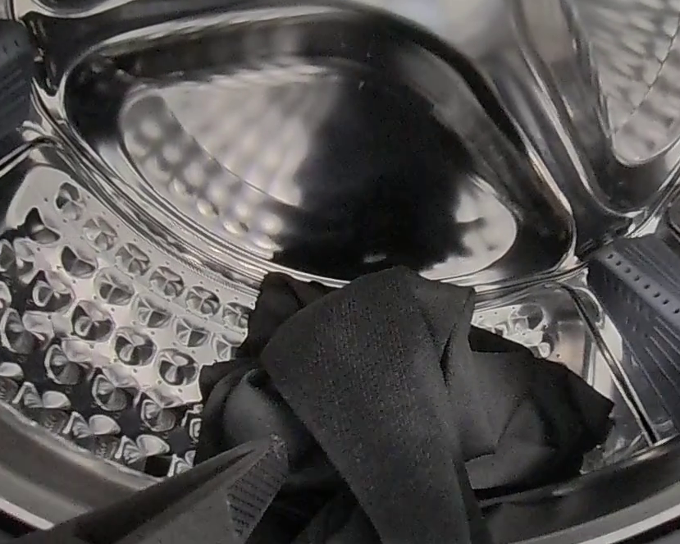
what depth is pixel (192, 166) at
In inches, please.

Close to 11.8 inches.

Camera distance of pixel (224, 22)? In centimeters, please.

Its depth is about 21.8 centimeters.

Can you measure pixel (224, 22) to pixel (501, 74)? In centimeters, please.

Best guess: 15.8 centimeters.

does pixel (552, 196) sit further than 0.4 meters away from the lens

nope

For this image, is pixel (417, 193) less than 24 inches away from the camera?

yep

